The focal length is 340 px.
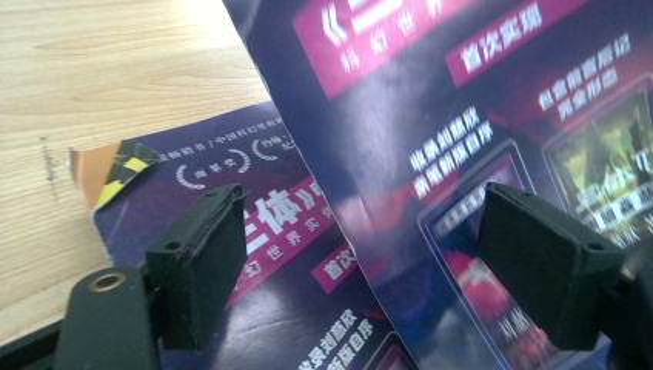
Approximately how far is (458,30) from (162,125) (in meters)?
0.153

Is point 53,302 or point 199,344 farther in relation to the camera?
point 53,302

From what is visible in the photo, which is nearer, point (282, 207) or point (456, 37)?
point (456, 37)

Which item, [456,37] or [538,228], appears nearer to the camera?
[538,228]

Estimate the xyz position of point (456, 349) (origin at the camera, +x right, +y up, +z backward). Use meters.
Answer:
(0.044, -0.056, -0.113)

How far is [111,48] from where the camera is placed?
213 mm

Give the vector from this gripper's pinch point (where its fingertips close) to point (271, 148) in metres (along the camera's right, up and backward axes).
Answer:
(-0.034, 0.024, -0.037)

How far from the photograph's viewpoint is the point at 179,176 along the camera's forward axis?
0.422 feet

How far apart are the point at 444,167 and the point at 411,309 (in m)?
0.048

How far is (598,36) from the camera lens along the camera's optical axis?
0.347 feet

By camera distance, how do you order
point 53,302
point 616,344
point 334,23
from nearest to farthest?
1. point 616,344
2. point 334,23
3. point 53,302

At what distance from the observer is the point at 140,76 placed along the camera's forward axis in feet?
0.663

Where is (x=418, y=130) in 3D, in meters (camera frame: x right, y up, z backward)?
(0.028, 0.017, -0.104)

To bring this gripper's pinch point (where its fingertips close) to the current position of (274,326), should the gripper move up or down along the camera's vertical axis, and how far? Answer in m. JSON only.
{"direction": "down", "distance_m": 0.036}

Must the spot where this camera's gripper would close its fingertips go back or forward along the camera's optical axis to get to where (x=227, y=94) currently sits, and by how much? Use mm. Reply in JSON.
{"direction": "forward", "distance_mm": 93}

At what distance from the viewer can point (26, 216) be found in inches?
5.37

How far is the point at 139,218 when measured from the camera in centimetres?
11.4

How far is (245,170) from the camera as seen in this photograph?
0.139m

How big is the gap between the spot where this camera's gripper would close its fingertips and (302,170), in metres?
0.041

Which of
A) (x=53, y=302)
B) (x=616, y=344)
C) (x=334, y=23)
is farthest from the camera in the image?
(x=53, y=302)

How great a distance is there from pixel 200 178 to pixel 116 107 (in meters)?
0.094

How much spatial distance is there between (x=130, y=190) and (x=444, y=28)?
0.118 meters

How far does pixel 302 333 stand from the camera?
0.343 feet

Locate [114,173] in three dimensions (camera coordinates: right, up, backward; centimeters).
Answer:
(-7.8, 0.4, -12.1)

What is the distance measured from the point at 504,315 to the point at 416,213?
0.161ft

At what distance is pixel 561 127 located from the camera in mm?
110

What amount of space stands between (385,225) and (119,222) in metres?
0.088
